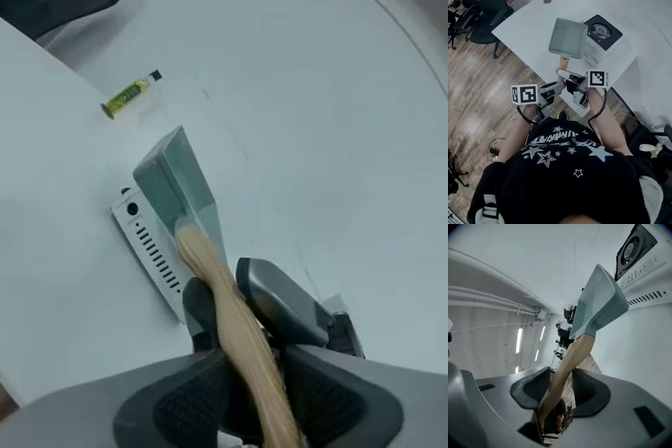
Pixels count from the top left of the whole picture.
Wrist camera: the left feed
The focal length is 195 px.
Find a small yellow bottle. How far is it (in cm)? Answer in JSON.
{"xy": [132, 94], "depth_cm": 51.4}
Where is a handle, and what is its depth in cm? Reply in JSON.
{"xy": [242, 339], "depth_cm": 8.5}
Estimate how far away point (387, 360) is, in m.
0.741
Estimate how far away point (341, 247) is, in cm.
66.4
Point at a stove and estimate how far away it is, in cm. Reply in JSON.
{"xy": [142, 250], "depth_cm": 32.7}
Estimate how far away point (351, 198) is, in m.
0.642
